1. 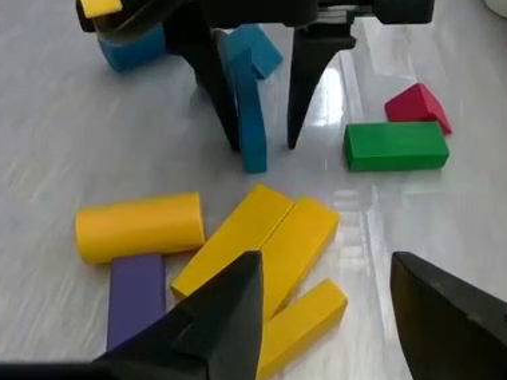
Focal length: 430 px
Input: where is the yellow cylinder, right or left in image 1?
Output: Left.
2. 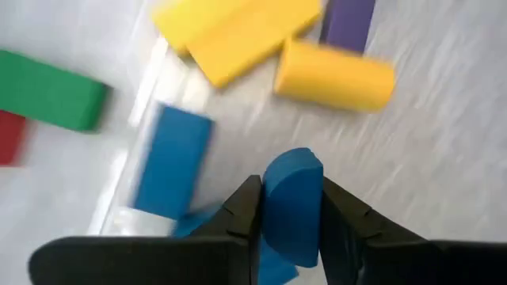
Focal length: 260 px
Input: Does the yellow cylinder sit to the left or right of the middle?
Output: Right.
